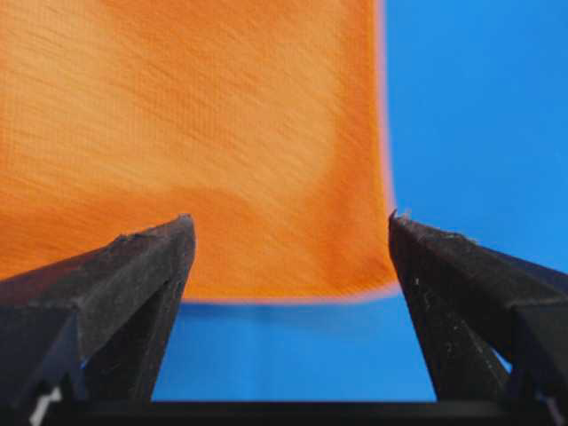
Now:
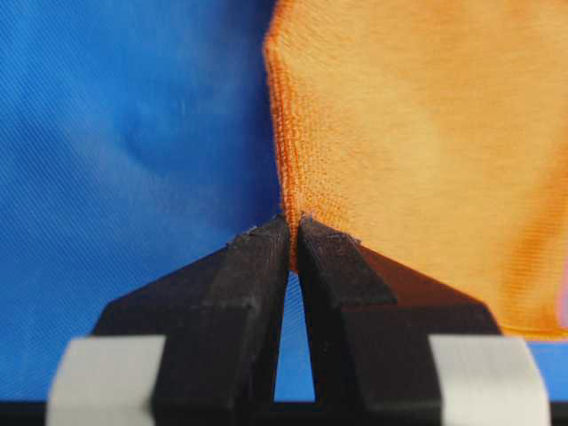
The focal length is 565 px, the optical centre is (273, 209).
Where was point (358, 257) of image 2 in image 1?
on the gripper
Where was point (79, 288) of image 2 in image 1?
out of view
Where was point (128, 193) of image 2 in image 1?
out of view
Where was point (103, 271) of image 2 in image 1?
out of view
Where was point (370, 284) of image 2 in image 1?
on the gripper
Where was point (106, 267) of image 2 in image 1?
out of view
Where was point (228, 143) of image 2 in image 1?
out of view
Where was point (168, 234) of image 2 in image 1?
out of view
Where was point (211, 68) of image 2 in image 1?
out of view
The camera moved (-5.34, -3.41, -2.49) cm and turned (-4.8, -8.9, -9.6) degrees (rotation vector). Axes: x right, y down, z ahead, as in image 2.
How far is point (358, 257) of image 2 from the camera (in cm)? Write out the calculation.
Same point in image 1: it moves with the camera, so can't triangulate
Depth ≈ 10.7 cm
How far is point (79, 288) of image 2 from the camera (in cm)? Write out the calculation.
Same point in image 1: out of view, so can't triangulate
Depth ≈ 21.3 cm
